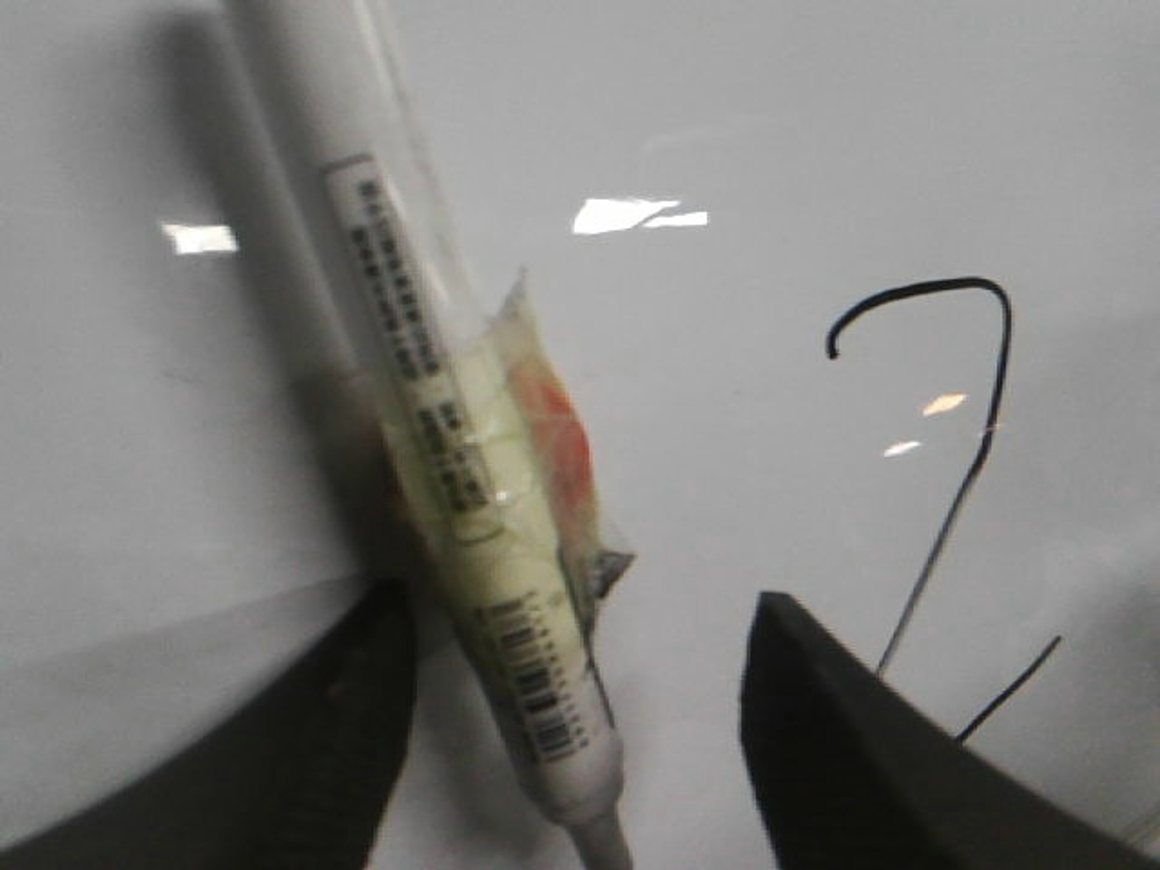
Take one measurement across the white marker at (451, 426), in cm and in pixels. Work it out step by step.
Physical span ≈ 1.4 cm
Edges: (390, 447), (515, 405)
Span in pixels = √((515 - 390)² + (447 - 405)²) = 132 px
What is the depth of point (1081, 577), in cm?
20.3
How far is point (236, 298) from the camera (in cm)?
10.0
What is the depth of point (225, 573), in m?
0.10
